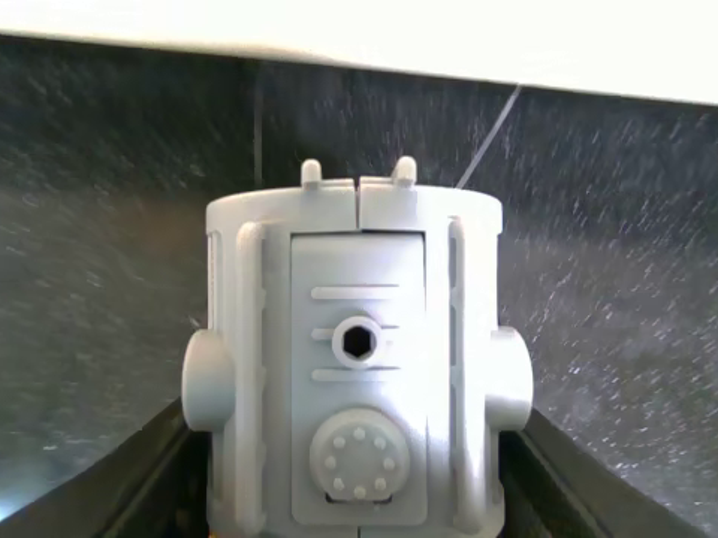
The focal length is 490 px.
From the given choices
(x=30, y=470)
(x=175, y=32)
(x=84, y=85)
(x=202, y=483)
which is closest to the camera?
(x=202, y=483)

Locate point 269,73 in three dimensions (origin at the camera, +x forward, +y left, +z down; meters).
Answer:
(0.205, 0.038, -0.083)

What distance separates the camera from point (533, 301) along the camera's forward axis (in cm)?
19.8

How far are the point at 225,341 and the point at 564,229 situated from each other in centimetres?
16.9

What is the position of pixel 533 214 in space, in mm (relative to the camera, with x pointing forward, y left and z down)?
(204, -71, -22)

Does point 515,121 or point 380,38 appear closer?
point 380,38

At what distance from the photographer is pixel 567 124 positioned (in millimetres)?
212

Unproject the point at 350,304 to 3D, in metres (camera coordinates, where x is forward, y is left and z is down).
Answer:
(0.073, 0.001, 0.005)

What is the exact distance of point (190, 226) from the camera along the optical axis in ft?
0.628

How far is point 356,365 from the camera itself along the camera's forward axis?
0.232ft

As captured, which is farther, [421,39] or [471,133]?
[471,133]

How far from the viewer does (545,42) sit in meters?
0.114

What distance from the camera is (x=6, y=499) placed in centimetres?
16.8

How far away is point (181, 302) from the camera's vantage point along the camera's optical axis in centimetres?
18.6

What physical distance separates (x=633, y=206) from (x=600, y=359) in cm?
6.5

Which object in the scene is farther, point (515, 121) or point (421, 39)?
point (515, 121)

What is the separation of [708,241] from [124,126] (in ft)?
0.806

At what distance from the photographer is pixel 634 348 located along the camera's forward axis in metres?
0.198

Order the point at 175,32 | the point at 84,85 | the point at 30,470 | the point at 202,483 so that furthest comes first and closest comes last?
1. the point at 84,85
2. the point at 30,470
3. the point at 175,32
4. the point at 202,483

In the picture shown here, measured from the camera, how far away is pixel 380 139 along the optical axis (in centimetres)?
20.4

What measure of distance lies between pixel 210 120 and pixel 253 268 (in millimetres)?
150

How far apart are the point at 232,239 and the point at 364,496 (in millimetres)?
42

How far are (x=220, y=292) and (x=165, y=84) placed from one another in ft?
0.527
